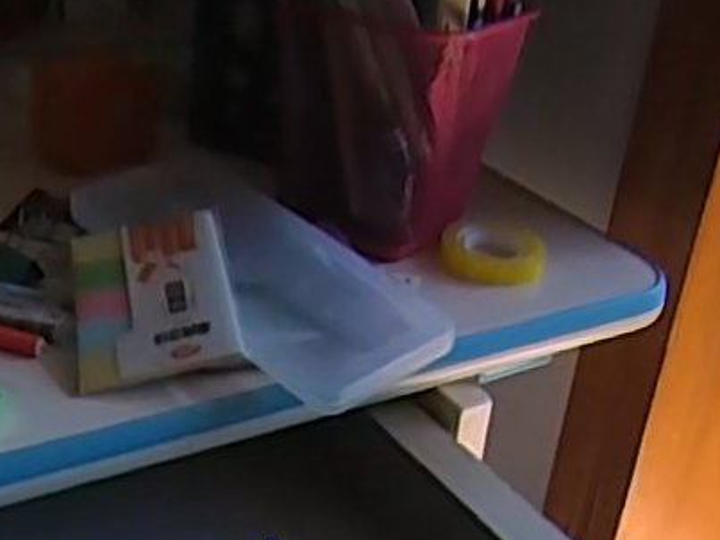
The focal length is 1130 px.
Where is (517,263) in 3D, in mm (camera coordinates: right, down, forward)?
(71, -3, 513)

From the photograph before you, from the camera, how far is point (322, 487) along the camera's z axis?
1.747ft

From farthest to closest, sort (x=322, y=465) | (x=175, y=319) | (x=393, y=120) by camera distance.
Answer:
(x=322, y=465)
(x=393, y=120)
(x=175, y=319)

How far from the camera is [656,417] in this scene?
2.044ft

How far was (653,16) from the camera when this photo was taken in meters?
0.566

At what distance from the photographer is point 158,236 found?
437mm

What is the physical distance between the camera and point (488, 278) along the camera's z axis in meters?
0.505

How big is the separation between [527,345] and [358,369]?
4.41 inches

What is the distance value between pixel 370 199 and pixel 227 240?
8.3cm

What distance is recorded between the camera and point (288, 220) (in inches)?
18.03

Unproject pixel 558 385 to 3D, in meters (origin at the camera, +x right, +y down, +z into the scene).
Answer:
(0.117, 0.068, 0.677)

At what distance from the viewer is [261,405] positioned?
0.395m

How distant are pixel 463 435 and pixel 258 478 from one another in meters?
0.100

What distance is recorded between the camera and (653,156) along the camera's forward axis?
58.1 centimetres

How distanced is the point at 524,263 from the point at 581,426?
0.566 ft

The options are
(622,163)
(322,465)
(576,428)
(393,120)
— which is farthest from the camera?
(576,428)

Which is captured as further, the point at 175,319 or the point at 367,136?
the point at 367,136

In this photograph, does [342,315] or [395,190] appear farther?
[395,190]

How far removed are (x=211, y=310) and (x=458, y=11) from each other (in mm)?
156

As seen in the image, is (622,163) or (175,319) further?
(622,163)

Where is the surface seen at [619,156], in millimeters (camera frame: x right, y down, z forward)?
(135, -59, 596)

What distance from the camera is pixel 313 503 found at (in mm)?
532

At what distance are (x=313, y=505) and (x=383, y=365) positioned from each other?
159mm
